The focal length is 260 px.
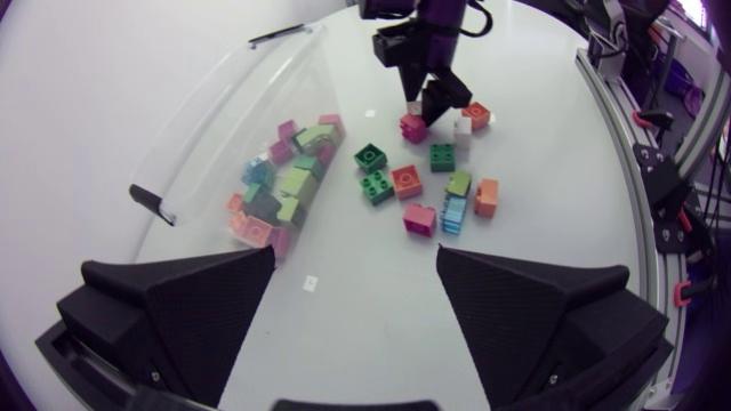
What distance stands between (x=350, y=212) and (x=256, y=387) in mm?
259

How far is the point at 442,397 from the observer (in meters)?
0.177

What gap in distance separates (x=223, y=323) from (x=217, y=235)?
0.365 meters

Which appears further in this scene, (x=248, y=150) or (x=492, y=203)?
(x=492, y=203)

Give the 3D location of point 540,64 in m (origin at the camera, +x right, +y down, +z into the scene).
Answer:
(0.373, -0.244, 0.378)

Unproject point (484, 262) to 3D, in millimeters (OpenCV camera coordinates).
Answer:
(41, 24, 72)

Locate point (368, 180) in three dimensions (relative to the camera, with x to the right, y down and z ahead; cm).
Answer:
(1.7, -0.6, 31.8)

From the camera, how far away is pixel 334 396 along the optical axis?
20.5 centimetres

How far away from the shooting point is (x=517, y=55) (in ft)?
1.343

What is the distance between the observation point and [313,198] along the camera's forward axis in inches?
13.91

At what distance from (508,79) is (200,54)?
736mm

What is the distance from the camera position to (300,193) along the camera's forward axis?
322 millimetres

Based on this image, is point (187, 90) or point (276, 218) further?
point (187, 90)

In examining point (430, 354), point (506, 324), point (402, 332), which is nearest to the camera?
point (506, 324)

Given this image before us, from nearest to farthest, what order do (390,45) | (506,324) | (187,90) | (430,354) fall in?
(506,324) < (430,354) < (390,45) < (187,90)

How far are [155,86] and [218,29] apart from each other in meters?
0.267

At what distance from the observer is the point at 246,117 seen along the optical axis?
0.652ft

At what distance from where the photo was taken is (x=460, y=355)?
197mm

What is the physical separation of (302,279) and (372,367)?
0.134 meters

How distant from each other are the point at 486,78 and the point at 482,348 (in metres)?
0.454

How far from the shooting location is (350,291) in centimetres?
27.0

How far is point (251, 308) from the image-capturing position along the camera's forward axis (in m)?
0.085
